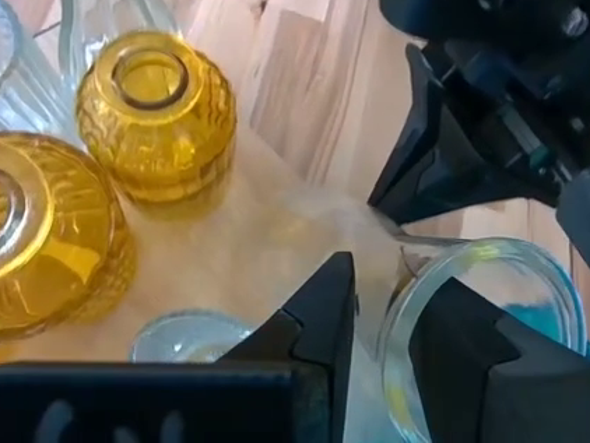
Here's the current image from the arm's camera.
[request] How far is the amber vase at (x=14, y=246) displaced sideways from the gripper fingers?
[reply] 10.5 centimetres left
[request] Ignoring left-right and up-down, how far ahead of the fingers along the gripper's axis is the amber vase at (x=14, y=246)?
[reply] 2.0 centimetres
